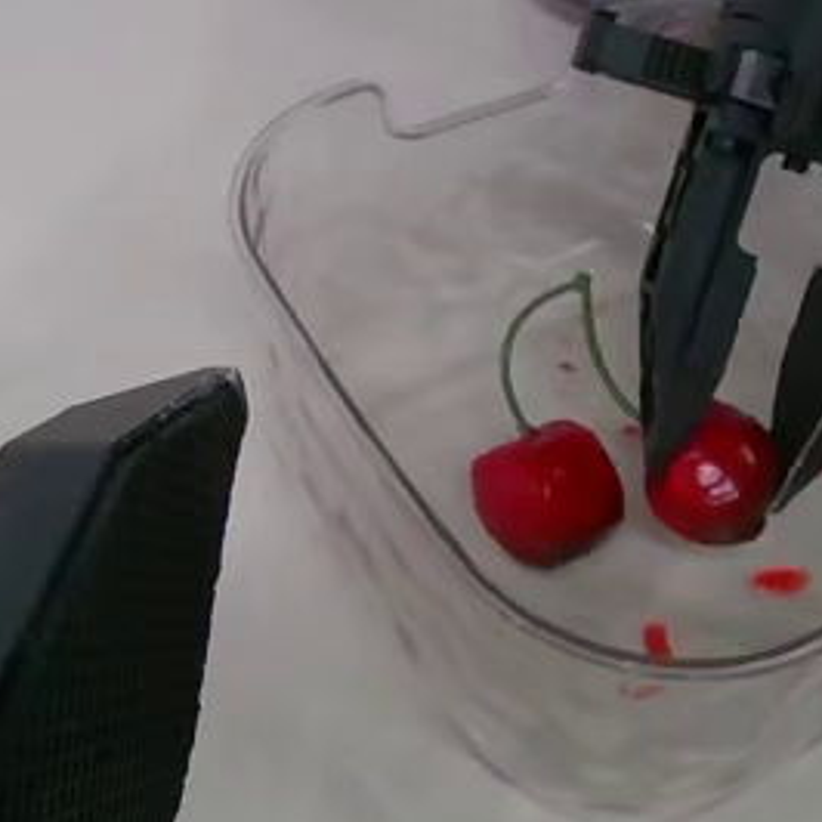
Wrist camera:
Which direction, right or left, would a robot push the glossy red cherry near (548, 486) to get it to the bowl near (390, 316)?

left

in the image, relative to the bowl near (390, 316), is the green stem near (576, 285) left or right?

right

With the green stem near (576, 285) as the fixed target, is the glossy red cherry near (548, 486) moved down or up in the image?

up

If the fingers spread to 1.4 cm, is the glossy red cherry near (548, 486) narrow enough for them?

no

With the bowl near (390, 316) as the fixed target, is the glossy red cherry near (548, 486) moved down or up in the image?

up

